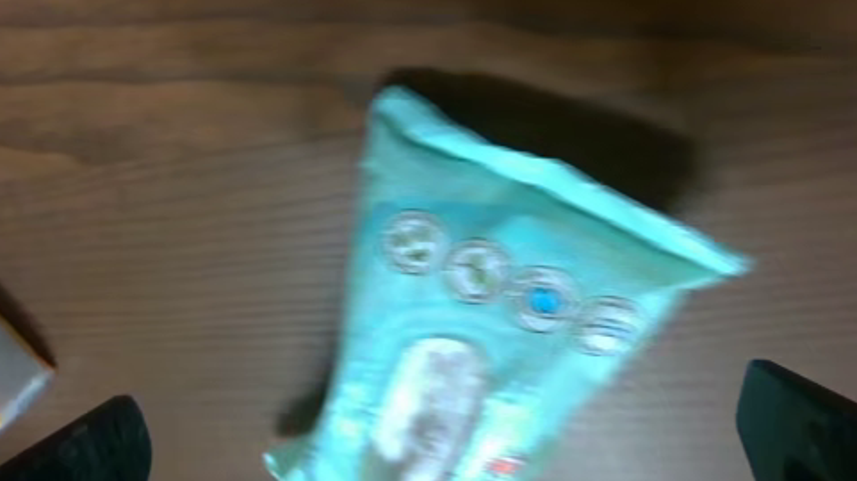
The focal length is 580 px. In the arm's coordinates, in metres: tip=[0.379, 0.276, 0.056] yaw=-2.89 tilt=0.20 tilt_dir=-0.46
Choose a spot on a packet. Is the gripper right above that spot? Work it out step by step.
Packet: at (522, 277)
Where the gripper would land: (447, 337)
Error right in the picture ≈ 0.015 m
Error up in the picture ≈ 0.015 m
Picture right, in the arm's axes = (cos(yaw), sin(yaw)) = (cos(-2.89), sin(-2.89)) = (-0.969, -0.249)
Picture up, in the arm's axes = (-sin(yaw), cos(yaw)) = (0.249, -0.969)
Move = error right * picture right + error up * picture up = 0.015 * (-0.969, -0.249) + 0.015 * (0.249, -0.969) = (-0.011, -0.018) m
Goal = tip + move = (0.379, 0.276) + (-0.011, -0.018) = (0.368, 0.258) m
Distance to move = sqrt((-0.011)^2 + (-0.018)^2) = 0.021 m
Lined up (within 0.02 m)? 0.021 >= 0.02, so no
